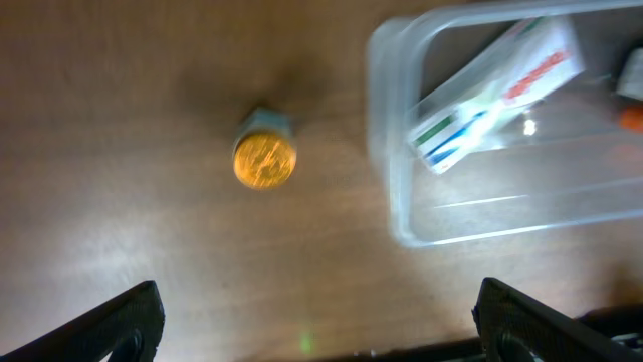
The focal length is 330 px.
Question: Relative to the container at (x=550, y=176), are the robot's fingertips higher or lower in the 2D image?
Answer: lower

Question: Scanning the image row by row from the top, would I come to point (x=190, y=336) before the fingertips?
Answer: no

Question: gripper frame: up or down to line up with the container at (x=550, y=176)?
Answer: down

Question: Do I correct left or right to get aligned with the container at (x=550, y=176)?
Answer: right

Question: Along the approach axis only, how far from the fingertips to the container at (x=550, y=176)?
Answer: about 0.217 meters

